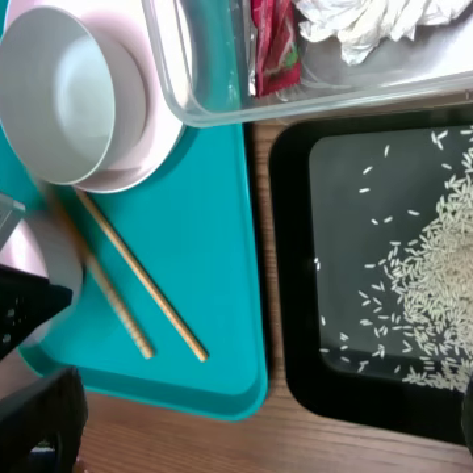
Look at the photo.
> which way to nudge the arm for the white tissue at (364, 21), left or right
right
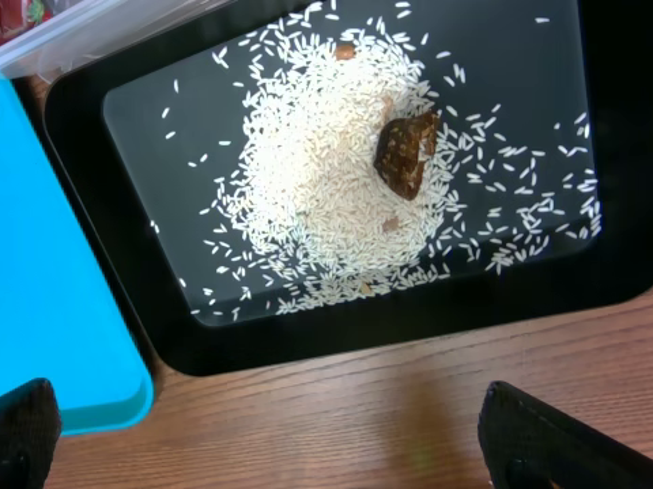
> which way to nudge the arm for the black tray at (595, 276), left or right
right
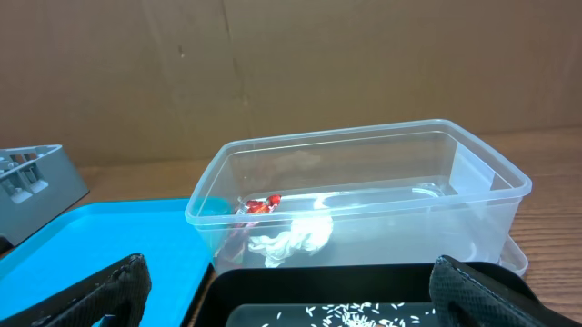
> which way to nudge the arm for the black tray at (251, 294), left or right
left
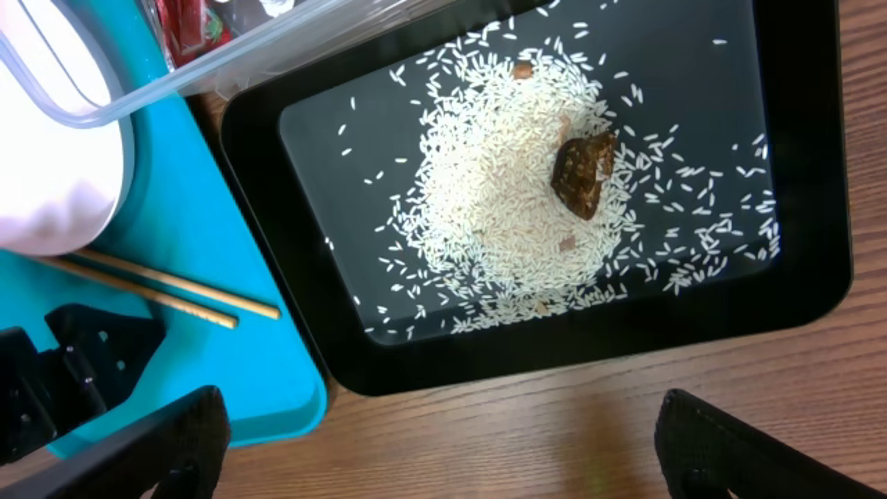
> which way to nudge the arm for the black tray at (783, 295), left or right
right
